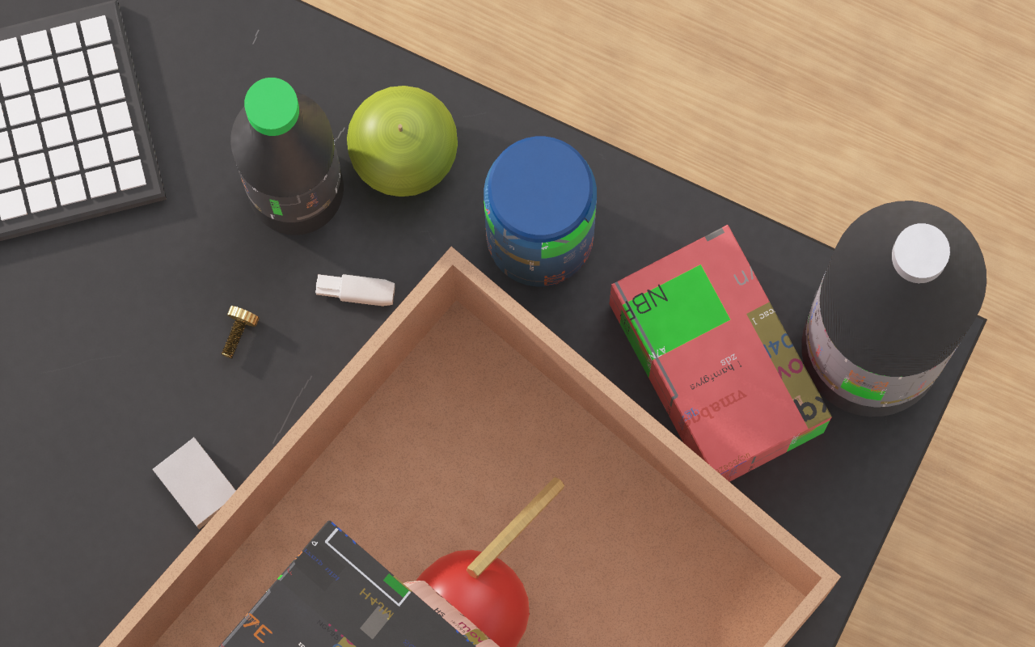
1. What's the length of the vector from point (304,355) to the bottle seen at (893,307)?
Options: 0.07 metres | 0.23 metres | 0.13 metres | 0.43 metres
0.43 metres
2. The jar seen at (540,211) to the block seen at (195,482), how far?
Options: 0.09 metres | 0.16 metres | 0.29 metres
0.29 metres
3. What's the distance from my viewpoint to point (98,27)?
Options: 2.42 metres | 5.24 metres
2.42 metres
